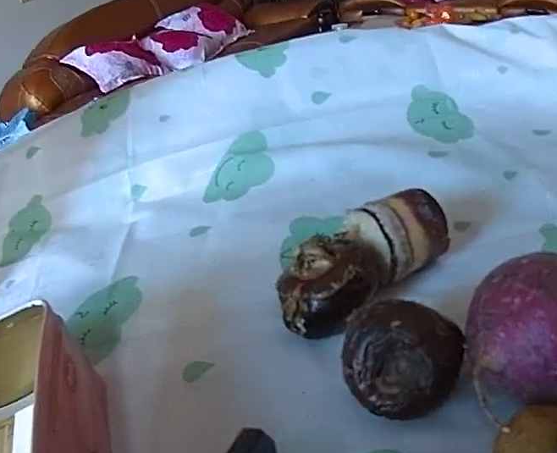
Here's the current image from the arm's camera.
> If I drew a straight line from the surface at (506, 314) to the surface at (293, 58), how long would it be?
~30 centimetres.
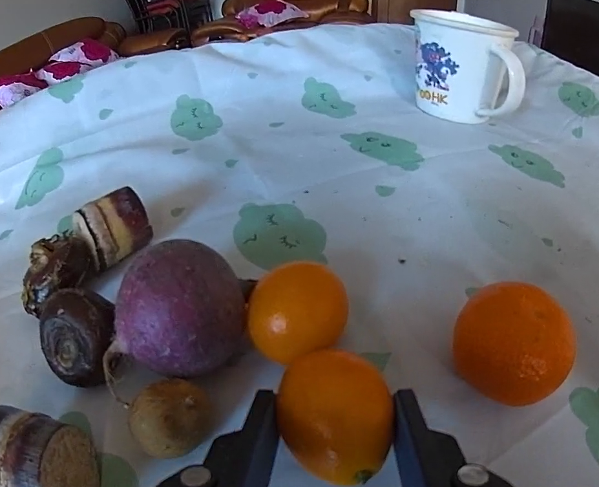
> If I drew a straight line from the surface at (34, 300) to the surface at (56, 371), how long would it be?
~5 centimetres.
